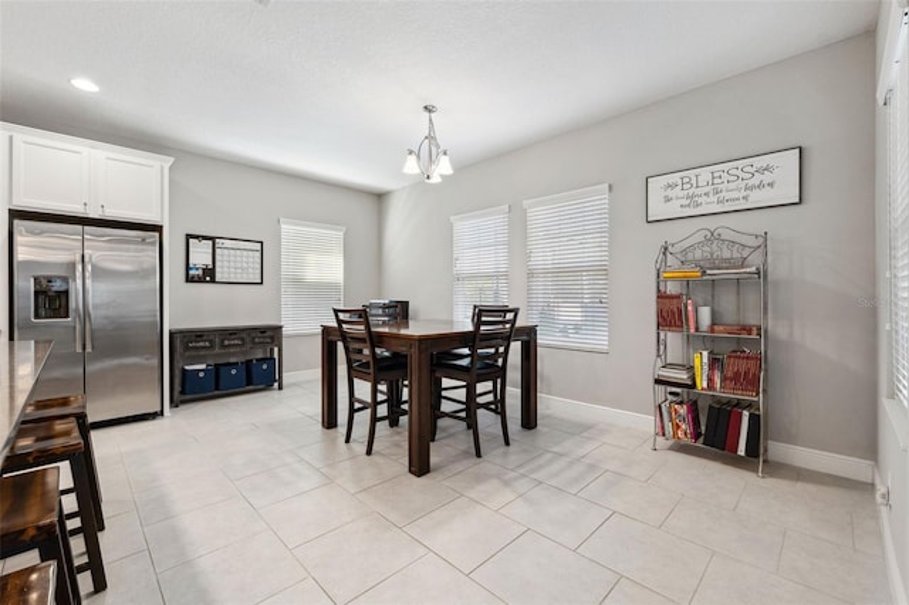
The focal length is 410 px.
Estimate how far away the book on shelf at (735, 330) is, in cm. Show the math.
Edge pixels: (709, 329), (760, 330)
True size ≈ 33.9 cm
Apparent size = √((760 - 709)² + (330 - 329)²) = 51 px
Distance from the camera = focal length · true size / apparent size = 410 · 33.9 / 51 = 272.5 cm
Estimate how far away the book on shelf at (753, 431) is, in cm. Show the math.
Edge pixels: (754, 410), (751, 457)
True size ≈ 30.1 cm
Apparent size = √((754 - 751)² + (457 - 410)²) = 47 px
Distance from the camera = focal length · true size / apparent size = 410 · 30.1 / 47 = 262.6 cm
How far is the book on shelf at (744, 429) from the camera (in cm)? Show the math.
Edge pixels: (745, 408), (741, 456)
True size ≈ 30.7 cm
Apparent size = √((745 - 741)² + (456 - 408)²) = 48 px
Distance from the camera = focal length · true size / apparent size = 410 · 30.7 / 48 = 262.2 cm
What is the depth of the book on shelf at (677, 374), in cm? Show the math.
Edge pixels: (656, 372), (693, 375)
True size ≈ 26.8 cm
Apparent size = √((693 - 656)² + (375 - 372)²) = 37 px
Distance from the camera = focal length · true size / apparent size = 410 · 26.8 / 37 = 297.0 cm
